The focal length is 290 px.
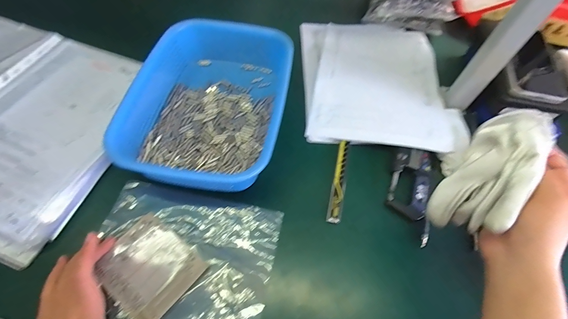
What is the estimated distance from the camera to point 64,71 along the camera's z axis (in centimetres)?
44.2

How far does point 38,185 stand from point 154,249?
0.164 metres

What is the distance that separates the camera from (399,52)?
1.799ft

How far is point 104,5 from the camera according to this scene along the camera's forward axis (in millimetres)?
801

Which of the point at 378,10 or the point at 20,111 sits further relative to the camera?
the point at 378,10

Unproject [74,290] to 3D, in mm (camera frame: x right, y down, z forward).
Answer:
(-211, 132, 287)

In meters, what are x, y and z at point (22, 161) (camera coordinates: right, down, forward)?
(-0.334, 0.003, 0.366)

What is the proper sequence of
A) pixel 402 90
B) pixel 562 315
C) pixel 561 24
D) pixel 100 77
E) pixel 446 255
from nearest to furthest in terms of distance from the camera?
1. pixel 562 315
2. pixel 446 255
3. pixel 100 77
4. pixel 402 90
5. pixel 561 24

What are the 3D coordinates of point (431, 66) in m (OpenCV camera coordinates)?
(0.275, -0.174, 0.533)

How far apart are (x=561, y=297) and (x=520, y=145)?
0.127 meters

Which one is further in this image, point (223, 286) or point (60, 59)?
point (60, 59)

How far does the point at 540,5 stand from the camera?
1.074 feet

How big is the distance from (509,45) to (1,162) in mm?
670

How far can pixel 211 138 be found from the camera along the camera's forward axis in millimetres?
422

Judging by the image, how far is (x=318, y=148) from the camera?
1.480ft

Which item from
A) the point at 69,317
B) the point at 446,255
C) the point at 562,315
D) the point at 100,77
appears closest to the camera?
the point at 562,315

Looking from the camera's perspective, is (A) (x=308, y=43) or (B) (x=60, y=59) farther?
(A) (x=308, y=43)

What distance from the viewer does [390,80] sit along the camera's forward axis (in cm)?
50.6

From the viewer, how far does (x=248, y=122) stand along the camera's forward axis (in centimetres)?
45.1

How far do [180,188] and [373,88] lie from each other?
1.148ft

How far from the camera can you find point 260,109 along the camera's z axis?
464 millimetres

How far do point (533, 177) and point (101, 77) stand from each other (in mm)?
555

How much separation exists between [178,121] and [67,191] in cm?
16.8
